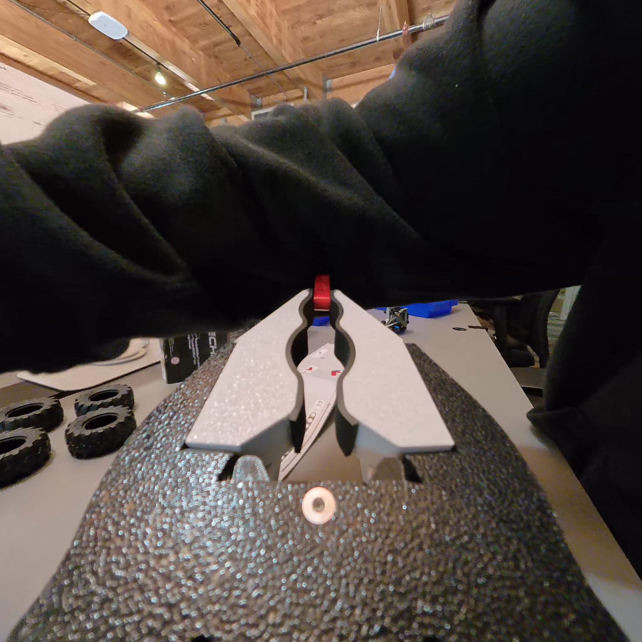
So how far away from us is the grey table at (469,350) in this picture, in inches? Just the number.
21.9
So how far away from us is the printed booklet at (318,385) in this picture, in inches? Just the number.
14.6
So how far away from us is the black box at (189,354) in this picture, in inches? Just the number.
16.0
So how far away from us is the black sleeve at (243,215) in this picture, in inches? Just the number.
5.2
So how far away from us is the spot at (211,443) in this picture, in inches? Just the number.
2.5
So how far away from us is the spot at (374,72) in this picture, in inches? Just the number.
145.5
